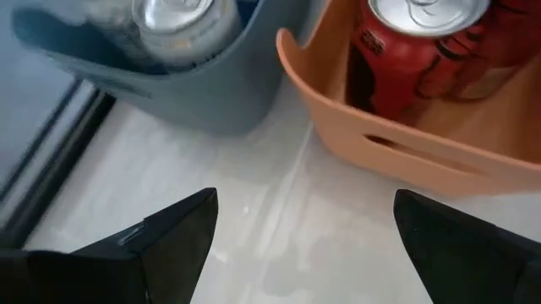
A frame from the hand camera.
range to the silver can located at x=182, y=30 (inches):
6
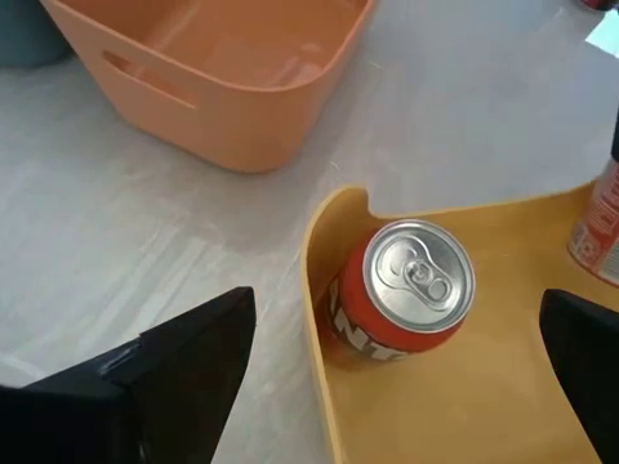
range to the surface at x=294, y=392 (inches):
11
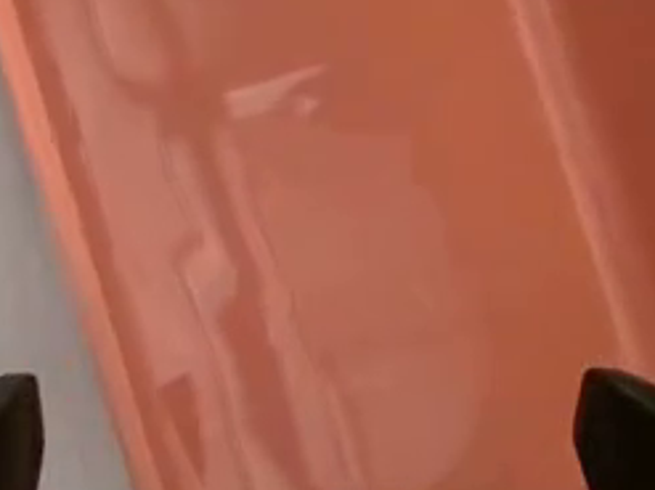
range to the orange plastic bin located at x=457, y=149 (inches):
9
